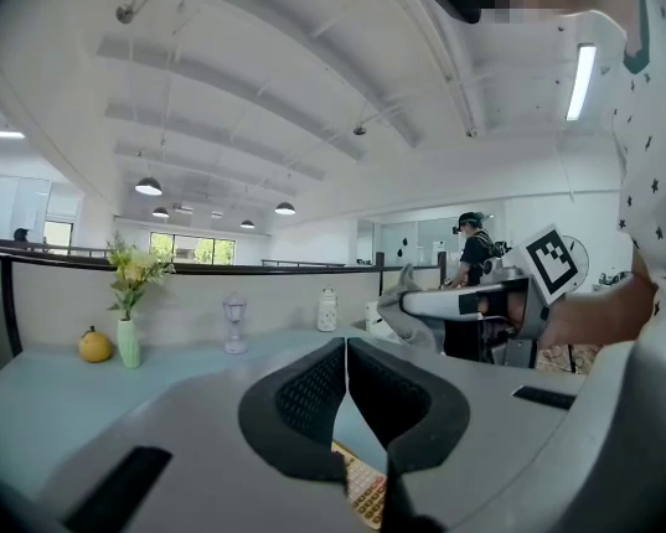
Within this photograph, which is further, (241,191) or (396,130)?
(241,191)

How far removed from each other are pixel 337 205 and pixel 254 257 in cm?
279.9

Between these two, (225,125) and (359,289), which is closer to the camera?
(359,289)

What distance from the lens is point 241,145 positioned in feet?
11.45

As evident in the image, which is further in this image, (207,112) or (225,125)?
(225,125)

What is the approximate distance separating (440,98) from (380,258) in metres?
3.25

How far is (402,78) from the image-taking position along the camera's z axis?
180.0 cm

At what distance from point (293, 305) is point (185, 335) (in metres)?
0.44

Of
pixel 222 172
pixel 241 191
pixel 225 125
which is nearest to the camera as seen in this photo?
pixel 225 125

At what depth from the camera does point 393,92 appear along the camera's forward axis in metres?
2.10

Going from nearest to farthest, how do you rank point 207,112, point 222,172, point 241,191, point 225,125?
point 207,112
point 225,125
point 222,172
point 241,191

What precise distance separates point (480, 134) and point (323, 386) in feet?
13.54

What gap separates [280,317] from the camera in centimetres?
78.2

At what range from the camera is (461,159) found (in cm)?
279.4

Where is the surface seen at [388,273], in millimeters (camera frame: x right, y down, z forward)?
(433, 57, 1417)

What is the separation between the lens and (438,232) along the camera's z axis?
457.7 centimetres

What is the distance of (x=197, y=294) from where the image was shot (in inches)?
21.81

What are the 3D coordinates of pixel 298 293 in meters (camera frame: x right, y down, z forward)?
(-0.157, 0.122, 0.842)

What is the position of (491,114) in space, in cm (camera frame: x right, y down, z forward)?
(251.3, -236.4, 180.6)

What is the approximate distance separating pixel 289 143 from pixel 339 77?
7.273 feet

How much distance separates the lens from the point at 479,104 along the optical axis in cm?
167.6

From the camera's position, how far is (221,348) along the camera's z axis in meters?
0.54

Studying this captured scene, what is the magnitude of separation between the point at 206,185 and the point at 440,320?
6511 millimetres
